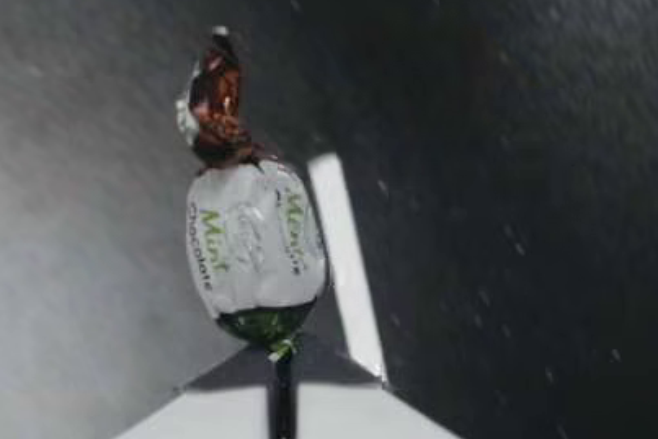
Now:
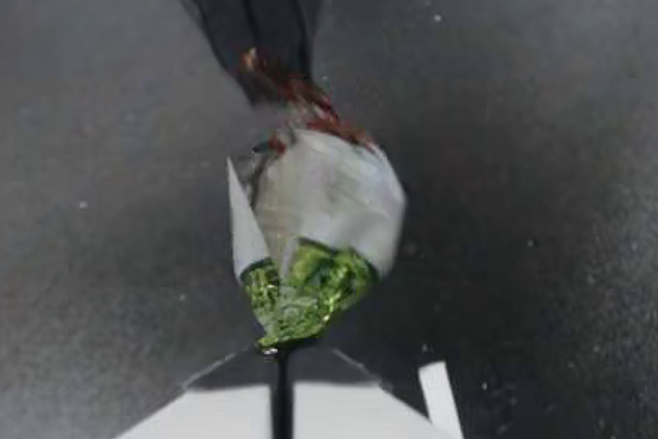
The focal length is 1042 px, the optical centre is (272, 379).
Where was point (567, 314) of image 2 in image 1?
[476, 101]
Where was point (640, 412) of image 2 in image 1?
[550, 219]
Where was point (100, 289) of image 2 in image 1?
out of view
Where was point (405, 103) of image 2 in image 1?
out of view
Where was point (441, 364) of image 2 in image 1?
[336, 161]
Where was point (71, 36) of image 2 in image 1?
out of view
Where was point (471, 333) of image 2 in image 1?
[369, 123]
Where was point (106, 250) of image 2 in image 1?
out of view
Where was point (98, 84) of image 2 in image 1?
out of view
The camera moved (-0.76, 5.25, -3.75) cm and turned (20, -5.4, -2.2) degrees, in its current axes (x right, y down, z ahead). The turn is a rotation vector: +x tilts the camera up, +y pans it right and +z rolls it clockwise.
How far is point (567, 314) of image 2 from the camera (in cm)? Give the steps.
Match in image 1: (476, 101)
Lens distortion: small
Corrected for the turn = (476, 101) rotated by (-20, 5.4, 2.2) degrees = (577, 479)
Disparity in y = 479 − 314 = 165 px
Pixels from centre = 479 − 379 = 100 px
Depth = (focal length × move down − pixels from centre × move ahead) ÷ disparity = (1042 × 5.25 − 100 × (-3.75)) ÷ 165 = (5470.5 − (-375)) ÷ 165 = 5845.5 ÷ 165 = 35.4 cm
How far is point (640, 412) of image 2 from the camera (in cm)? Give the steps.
Match in image 1: (550, 219)
Lens distortion: small
Corrected for the turn = (550, 219) rotated by (-20, 5.4, 2.2) degrees = (661, 601)
Disparity in y = 601 − 412 = 189 px
Pixels from centre = 601 − 379 = 222 px
Depth = (focal length × move down − pixels from centre × move ahead) ÷ disparity = (1042 × 5.25 − 222 × (-3.75)) ÷ 189 = (5470.5 − (-832.5)) ÷ 189 = 6303 ÷ 189 = 33.3 cm
